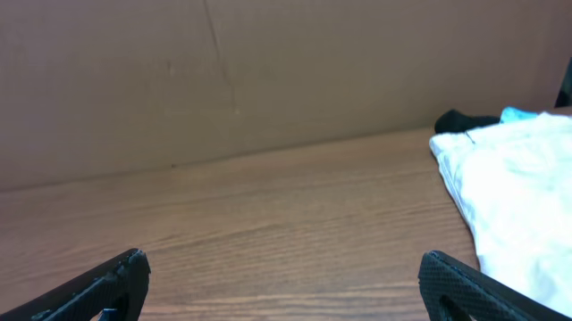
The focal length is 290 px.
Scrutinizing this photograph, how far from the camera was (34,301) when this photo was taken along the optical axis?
6.0 cm

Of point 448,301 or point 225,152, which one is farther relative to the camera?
point 225,152

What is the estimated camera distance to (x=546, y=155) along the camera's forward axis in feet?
1.172

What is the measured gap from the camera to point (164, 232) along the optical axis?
45.4cm

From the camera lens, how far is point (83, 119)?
2.048 feet

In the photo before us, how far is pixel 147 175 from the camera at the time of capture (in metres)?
0.663

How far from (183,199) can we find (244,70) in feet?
0.887

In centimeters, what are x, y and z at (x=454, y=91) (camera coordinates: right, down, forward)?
(34.4, -13.7, 57.8)

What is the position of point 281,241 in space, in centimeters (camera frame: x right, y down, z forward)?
(-0.3, 10.9, 38.6)

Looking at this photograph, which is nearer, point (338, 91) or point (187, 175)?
point (338, 91)

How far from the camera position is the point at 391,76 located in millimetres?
565

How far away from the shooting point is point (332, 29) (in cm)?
52.3

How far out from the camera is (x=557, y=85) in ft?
1.862

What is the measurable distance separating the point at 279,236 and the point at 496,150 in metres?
0.319

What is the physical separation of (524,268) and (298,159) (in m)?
0.395

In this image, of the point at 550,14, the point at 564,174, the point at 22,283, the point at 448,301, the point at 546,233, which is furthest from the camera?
the point at 550,14

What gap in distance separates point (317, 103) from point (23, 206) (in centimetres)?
68.4

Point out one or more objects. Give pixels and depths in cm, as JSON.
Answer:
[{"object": "cardboard wall", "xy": [268, 71], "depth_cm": 56.3}]
